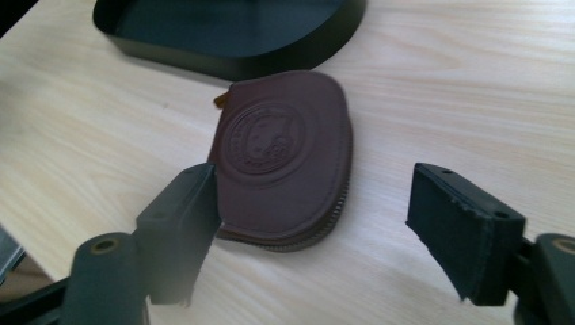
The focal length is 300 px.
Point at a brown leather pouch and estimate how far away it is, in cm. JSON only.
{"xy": [280, 155], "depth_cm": 16.1}
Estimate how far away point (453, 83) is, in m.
0.177
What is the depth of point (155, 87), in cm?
26.6
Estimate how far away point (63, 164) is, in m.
0.258
